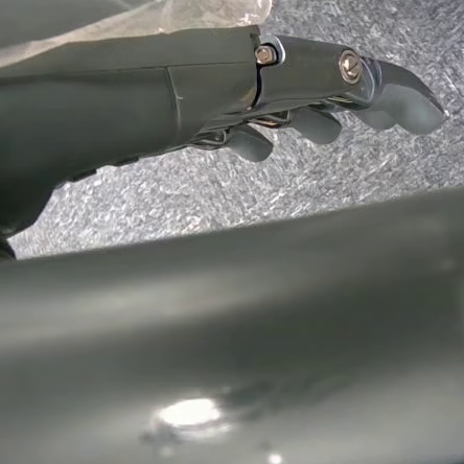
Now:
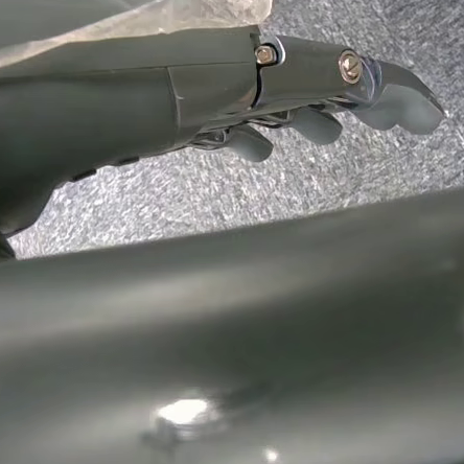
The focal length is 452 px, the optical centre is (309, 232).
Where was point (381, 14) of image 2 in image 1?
out of view
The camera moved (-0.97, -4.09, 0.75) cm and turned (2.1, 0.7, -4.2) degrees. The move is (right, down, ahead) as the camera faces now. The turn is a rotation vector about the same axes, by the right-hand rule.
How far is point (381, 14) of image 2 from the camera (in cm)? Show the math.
Same point in image 1: out of view, so can't triangulate
Depth by eye ≈ 64.6 cm
